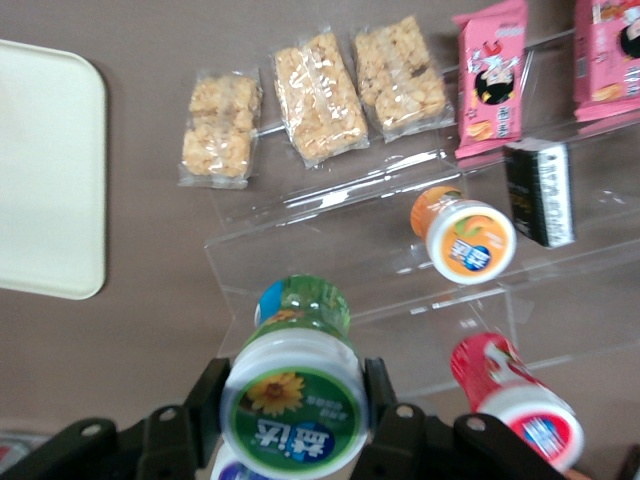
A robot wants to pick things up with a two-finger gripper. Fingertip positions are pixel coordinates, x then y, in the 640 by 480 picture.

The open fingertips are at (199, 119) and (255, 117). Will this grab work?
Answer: No

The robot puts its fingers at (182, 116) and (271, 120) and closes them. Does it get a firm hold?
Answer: Yes

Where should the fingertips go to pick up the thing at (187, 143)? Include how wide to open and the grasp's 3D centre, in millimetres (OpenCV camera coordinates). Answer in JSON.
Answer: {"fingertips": [[182, 122], [270, 134]], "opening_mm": 87, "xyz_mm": [-96, -110, 376]}

